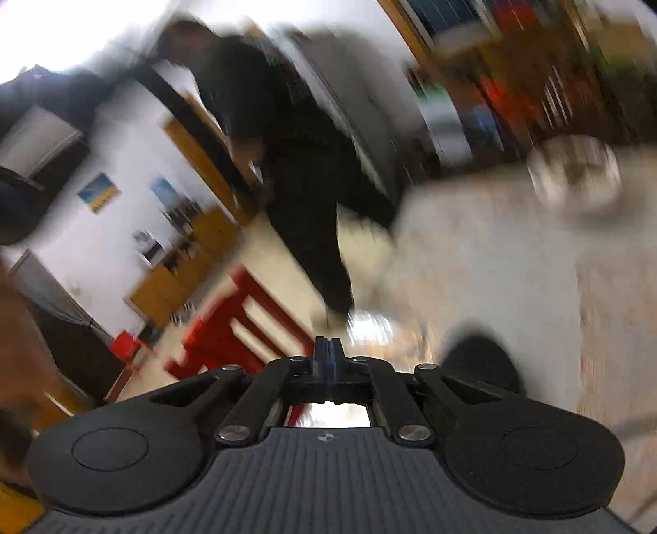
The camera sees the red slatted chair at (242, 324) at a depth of 0.8 m.
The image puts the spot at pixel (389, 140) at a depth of 1.9 m.
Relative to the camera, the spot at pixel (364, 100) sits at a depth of 1.8 m.
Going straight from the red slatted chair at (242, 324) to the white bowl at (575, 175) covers 0.8 m.
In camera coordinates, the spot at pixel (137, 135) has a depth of 3.3 m.
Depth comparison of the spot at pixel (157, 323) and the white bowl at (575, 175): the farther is the spot at pixel (157, 323).
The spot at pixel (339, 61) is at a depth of 1.7 m.
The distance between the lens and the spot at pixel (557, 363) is 0.2 m.
